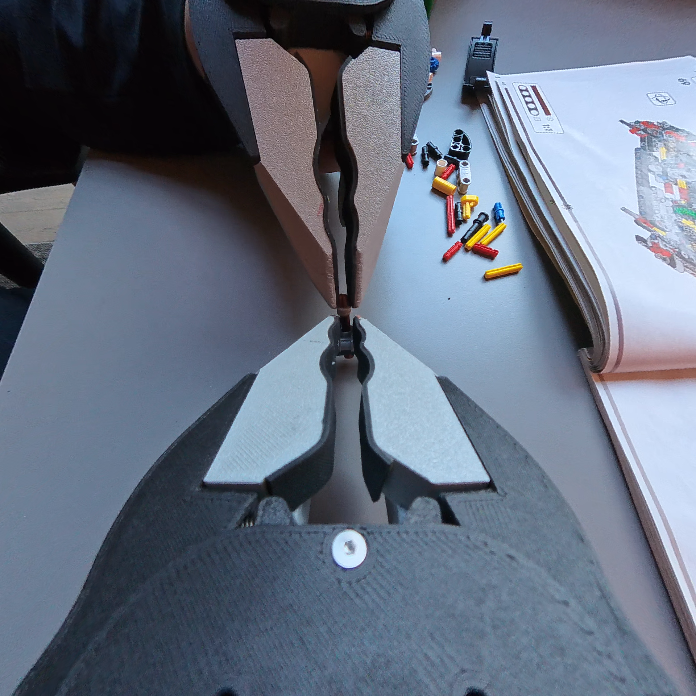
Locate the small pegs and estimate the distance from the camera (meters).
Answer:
(502, 271), 0.180 meters

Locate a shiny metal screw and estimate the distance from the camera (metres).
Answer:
[349, 548], 0.052 metres

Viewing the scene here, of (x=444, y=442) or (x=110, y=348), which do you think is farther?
(x=110, y=348)

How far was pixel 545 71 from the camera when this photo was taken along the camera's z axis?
254mm

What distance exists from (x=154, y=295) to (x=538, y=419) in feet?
0.777

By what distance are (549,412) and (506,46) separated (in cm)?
33.6

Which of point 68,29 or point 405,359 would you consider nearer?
point 405,359

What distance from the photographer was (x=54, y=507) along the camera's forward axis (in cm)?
14.4

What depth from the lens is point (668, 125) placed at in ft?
0.699

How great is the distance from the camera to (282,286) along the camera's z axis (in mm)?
186

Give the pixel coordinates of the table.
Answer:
(150, 301)

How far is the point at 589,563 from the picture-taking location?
0.052 meters

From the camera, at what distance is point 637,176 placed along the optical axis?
19.1cm

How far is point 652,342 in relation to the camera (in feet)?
0.468

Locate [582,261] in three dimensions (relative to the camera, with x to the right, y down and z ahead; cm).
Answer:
(12.7, -4.7, 15.8)

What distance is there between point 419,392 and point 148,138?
0.277 metres

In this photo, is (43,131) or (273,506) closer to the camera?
(273,506)

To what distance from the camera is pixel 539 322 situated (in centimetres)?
17.1

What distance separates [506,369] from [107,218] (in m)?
0.287

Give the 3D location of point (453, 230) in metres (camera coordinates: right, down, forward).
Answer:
(0.069, -0.077, 0.192)
